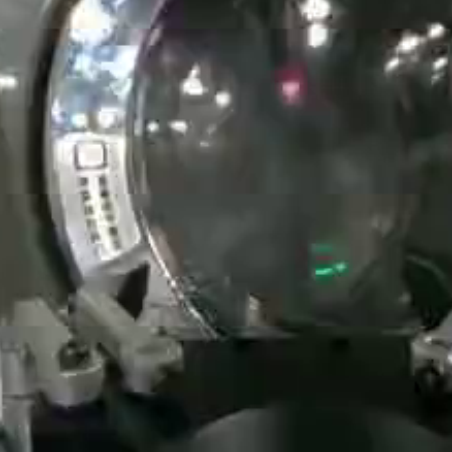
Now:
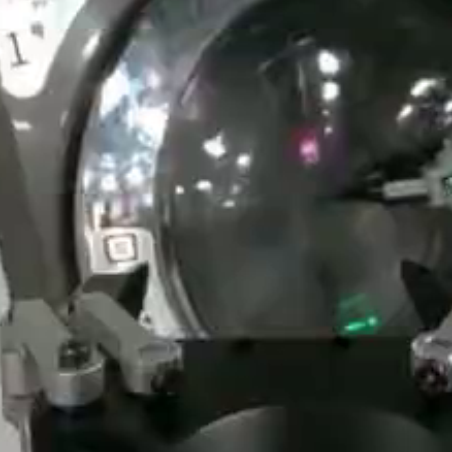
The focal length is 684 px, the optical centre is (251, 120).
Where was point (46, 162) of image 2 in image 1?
[18, 68]
